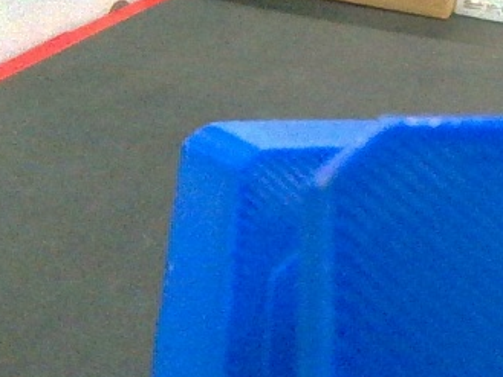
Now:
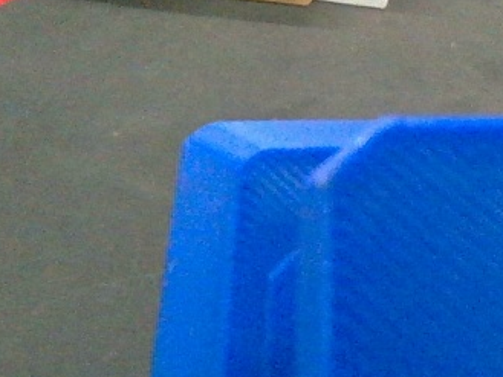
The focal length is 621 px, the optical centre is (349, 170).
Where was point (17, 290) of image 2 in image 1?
hidden
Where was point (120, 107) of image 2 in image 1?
[269, 110]
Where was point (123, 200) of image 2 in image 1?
hidden
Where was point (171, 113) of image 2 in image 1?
hidden
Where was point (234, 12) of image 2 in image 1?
[373, 22]
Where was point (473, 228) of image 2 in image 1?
on the gripper
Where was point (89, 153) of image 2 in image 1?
hidden
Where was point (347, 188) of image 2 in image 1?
on the gripper
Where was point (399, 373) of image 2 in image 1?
on the gripper
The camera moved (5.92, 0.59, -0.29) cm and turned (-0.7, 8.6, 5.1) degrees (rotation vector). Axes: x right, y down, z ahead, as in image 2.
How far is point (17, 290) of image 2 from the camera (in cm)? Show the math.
Same point in image 1: hidden, so can't triangulate
Depth by eye ≈ 47.9 cm
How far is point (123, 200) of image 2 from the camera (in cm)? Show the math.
Same point in image 1: hidden, so can't triangulate
Depth by eye ≈ 59.4 cm
